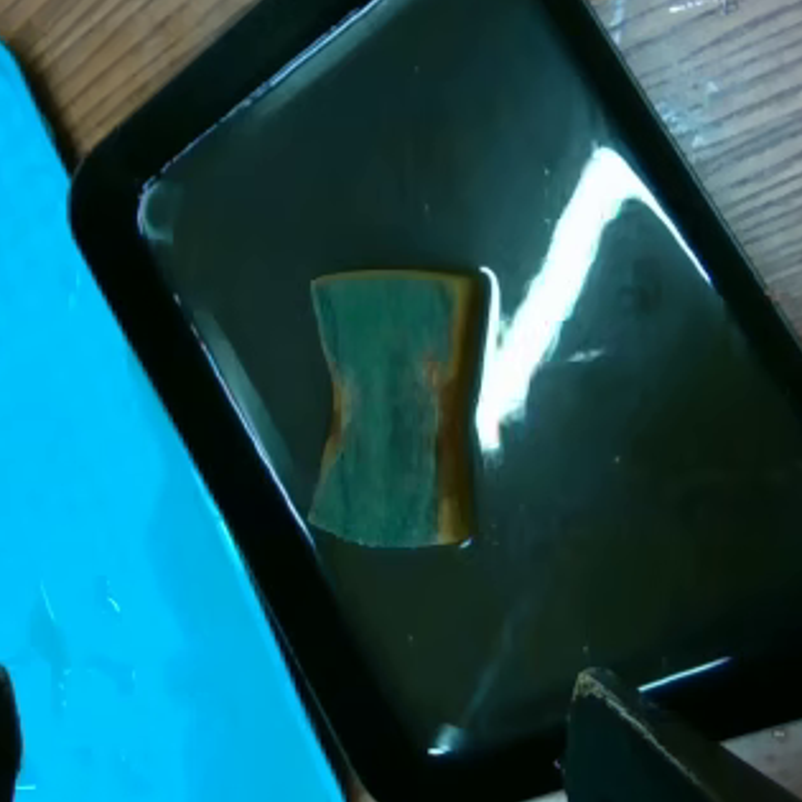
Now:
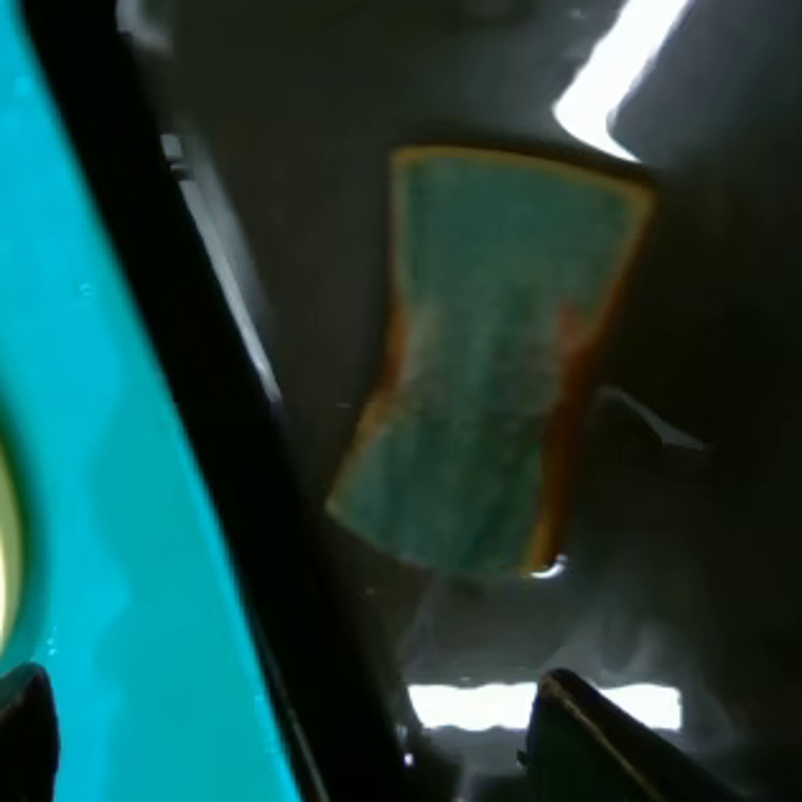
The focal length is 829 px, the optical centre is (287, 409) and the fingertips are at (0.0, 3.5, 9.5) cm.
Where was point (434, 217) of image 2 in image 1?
[336, 315]
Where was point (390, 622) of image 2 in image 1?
[366, 597]
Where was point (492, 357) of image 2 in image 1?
[387, 395]
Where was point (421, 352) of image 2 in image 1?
[350, 406]
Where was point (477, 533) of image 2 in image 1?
[403, 515]
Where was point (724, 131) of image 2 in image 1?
[510, 239]
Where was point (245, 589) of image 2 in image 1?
[262, 594]
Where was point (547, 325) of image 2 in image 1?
[419, 370]
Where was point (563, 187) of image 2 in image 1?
[408, 283]
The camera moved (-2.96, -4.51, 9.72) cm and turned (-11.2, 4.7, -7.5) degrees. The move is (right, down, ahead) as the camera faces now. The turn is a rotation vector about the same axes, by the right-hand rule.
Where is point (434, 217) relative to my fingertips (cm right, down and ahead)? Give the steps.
Match in image 1: (336, 315)
Lens distortion: small
Without the rotation = (336, 315) rotated by (11.2, -4.7, 7.5) degrees = (292, 149)
Shift in x = 292 - 434 = -142 px
Pixels from centre = 292 - 287 = 5 px
Depth = (focal length × move right - pixels from centre × move ahead) / shift = (829 × (-2.96) - 5 × 9.72) / (-142) = (-2453.84 - 48.6) / (-142) = -2502.44 / (-142) = 17.6 cm
Right of the camera = (x - centre x) × depth / focal length = (434 - 287) × 17.6 / 829 = 3.1 cm
Down from the camera = (y - centre y) × depth / focal length = (217 - 409) × 17.6 / 829 = -4.1 cm
From the fingertips = (right, down, depth) - fingertips = (3.1, -4.1, 17.6) - (0.0, 3.5, 9.5) = (3.1, -7.6, 8.1) cm
Is that point where the fingertips would close? no
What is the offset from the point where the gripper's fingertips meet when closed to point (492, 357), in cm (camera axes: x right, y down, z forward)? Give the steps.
Match in image 1: (387, 395)
Lens distortion: small
Without the rotation = (387, 395) rotated by (11.2, -4.7, 7.5) degrees = (332, 240)
Shift in x = 332 - 492 = -160 px
Pixels from centre = 332 - 287 = 45 px
Depth = (focal length × move right - pixels from centre × move ahead) / shift = (829 × (-2.96) - 45 × 9.72) / (-160) = (-2453.84 - 437.4) / (-160) = -2891.24 / (-160) = 18.1 cm
Right of the camera = (x - centre x) × depth / focal length = (492 - 287) × 18.1 / 829 = 4.5 cm
Down from the camera = (y - centre y) × depth / focal length = (357 - 409) × 18.1 / 829 = -1.1 cm
From the fingertips = (right, down, depth) - fingertips = (4.5, -1.1, 18.1) - (0.0, 3.5, 9.5) = (4.5, -4.6, 8.6) cm
Is that point where the fingertips would close? no
